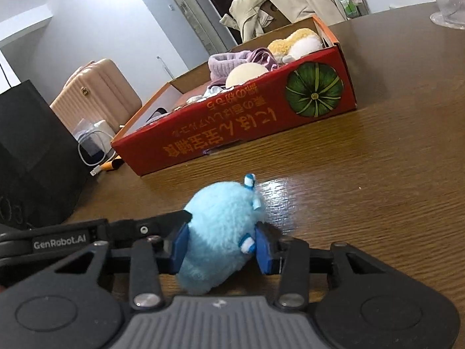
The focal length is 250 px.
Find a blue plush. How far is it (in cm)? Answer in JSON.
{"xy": [226, 211], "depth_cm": 13.3}
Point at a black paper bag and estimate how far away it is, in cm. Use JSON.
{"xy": [17, 141], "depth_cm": 38.1}
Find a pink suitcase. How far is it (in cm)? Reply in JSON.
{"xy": [97, 93], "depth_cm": 61.4}
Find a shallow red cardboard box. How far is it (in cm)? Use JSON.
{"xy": [257, 109], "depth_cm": 24.5}
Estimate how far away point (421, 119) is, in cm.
15.8
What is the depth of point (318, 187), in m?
0.177
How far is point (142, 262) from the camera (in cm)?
7.6
